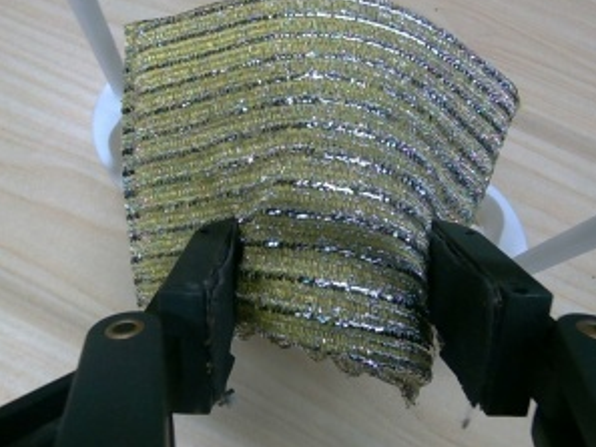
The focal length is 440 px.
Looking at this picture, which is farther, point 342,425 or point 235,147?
point 342,425

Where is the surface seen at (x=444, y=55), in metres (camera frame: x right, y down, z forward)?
(0.036, -0.041, 0.107)

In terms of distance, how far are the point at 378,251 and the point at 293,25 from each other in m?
0.056

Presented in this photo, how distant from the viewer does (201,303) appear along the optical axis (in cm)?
7.0

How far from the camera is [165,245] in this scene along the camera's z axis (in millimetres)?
107

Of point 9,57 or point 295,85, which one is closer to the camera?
point 295,85

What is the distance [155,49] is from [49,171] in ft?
0.311

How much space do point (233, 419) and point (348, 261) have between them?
9.7 cm

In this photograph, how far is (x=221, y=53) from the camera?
106 millimetres

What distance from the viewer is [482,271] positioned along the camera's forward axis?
3.00 inches

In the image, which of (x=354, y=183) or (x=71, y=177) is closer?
(x=354, y=183)

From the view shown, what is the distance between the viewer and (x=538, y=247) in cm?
13.3

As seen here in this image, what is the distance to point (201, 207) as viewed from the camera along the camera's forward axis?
0.103m

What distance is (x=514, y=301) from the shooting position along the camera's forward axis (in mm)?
68

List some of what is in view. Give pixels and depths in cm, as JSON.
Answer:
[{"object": "sponge cloth", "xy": [312, 157], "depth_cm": 9.1}]

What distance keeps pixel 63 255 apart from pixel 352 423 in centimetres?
12.7

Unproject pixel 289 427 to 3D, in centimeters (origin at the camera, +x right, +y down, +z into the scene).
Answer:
(-0.3, 7.3, 15.5)

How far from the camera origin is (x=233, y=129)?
0.328 ft
